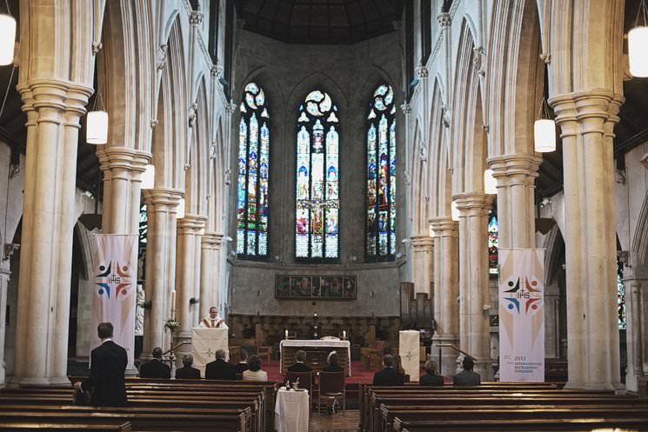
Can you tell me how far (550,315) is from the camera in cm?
2702

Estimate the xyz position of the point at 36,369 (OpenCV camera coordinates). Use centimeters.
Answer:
(-389, 209, 1124)

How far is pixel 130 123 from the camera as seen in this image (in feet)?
51.4

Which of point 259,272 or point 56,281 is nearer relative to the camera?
point 56,281

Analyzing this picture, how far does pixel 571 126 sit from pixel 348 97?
25814mm

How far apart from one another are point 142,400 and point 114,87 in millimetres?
8613

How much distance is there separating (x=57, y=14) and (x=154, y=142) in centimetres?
795

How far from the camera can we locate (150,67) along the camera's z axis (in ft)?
53.6

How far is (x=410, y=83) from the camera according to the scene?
3088 centimetres

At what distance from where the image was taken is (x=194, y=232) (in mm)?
24328

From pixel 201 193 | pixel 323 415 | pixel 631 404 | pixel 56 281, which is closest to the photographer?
pixel 631 404

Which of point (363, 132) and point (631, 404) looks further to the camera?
point (363, 132)

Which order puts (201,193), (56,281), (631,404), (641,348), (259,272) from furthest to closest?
(259,272), (201,193), (641,348), (56,281), (631,404)

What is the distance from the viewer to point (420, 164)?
28734mm

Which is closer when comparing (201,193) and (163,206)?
(163,206)

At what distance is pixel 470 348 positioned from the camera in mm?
19031

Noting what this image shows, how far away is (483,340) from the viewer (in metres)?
18.6

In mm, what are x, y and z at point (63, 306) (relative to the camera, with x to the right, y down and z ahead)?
(-3676, 1274, 11688)

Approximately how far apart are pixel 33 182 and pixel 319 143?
26288mm

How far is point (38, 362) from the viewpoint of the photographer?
11250 millimetres

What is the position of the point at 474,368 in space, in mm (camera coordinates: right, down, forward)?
(3358, 3397, 18516)

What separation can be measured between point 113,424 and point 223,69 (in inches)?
899

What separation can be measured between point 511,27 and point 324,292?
840 inches
